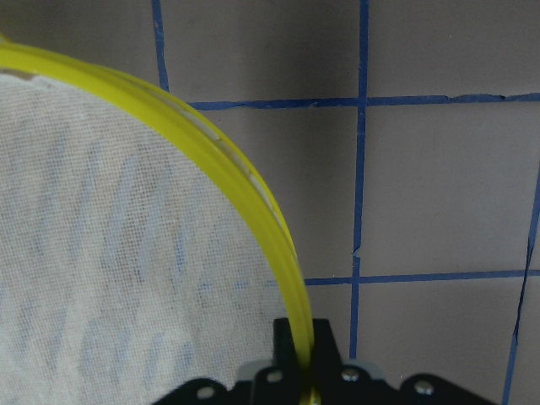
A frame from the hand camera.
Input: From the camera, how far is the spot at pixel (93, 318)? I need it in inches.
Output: It's about 7 in away.
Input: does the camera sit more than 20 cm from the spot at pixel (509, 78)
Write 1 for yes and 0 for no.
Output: 1
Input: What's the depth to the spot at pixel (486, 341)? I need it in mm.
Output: That's 569 mm.
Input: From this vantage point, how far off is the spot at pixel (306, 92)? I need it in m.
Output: Approximately 0.47 m.
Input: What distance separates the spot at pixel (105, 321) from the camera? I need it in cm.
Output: About 17 cm.
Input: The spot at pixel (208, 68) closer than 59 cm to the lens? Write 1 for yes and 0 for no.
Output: 1
